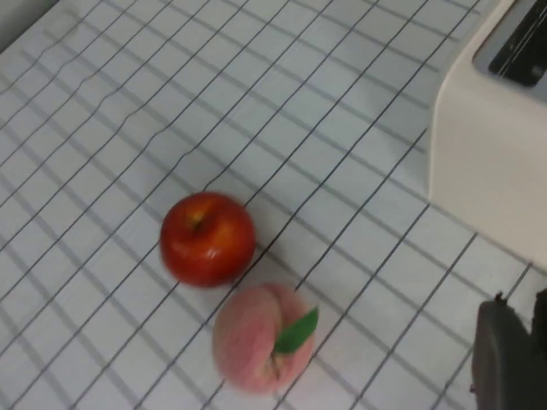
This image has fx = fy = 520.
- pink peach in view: yes
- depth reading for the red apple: 43.6cm
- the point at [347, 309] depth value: 44.0cm
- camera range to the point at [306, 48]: 60.8cm
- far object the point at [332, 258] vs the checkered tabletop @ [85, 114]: the checkered tabletop @ [85, 114]
